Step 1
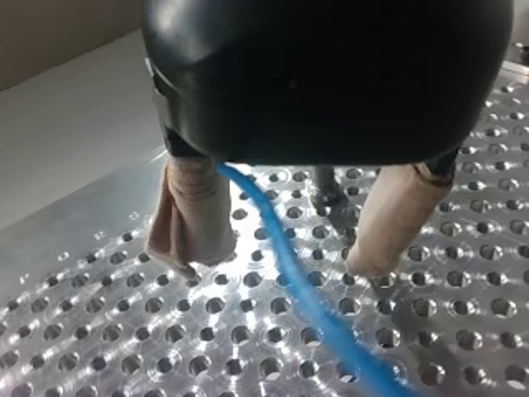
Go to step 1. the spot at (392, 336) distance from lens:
18.7 cm
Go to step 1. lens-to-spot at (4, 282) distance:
24.9 cm
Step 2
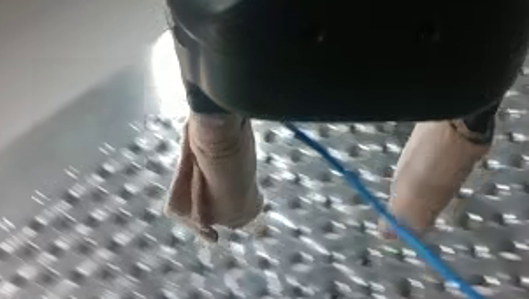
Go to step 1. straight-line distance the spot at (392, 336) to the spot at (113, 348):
11.3 cm
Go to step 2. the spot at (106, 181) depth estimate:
27.2 cm
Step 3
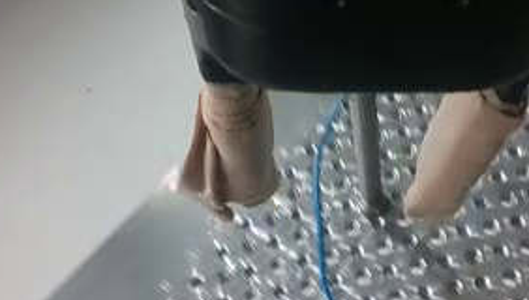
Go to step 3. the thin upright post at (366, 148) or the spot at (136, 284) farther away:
the spot at (136, 284)
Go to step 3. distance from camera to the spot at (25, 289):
32.1 cm
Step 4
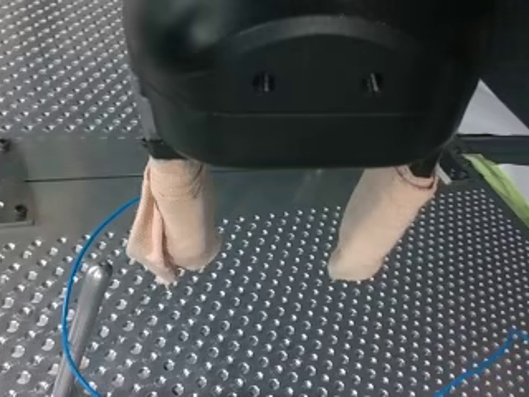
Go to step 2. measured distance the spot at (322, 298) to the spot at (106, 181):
12.7 cm
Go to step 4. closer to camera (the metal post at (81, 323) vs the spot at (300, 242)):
the metal post at (81, 323)
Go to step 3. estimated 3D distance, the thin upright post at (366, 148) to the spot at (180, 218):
12.0 cm
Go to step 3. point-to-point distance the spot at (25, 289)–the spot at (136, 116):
12.3 cm
